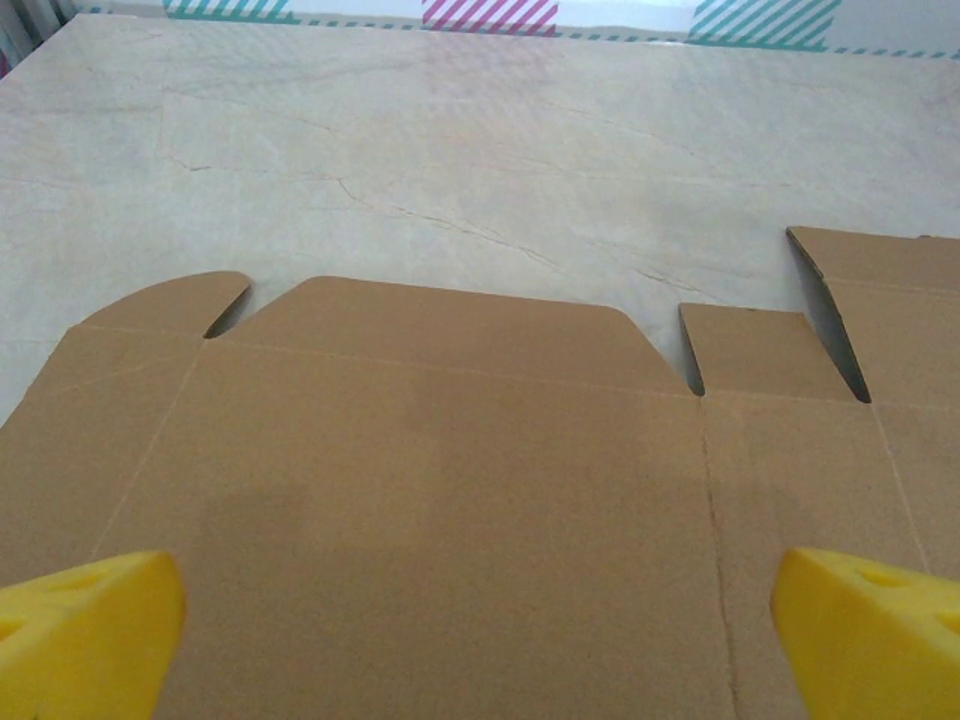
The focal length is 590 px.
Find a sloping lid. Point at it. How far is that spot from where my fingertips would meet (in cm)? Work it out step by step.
Where the fingertips would meet: pixel (476, 584), depth ≈ 9.3 cm
Sloping lid: pixel (401, 323), depth ≈ 20.7 cm
Ahead = object depth - fingertip depth = 20.7 - 9.3 = 11.4 cm
Right of the fingertips ≈ -2.5 cm
Down from the fingertips ≈ -4.9 cm
Straight-line distance = √(ahead² + right² + down²) = √(11.4² + (-2.5)² + (-4.9)²) = 12.7 cm
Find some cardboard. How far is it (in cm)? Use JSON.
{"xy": [431, 503], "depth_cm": 16.4}
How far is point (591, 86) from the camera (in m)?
0.324
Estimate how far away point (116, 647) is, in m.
0.078
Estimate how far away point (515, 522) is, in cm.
16.0
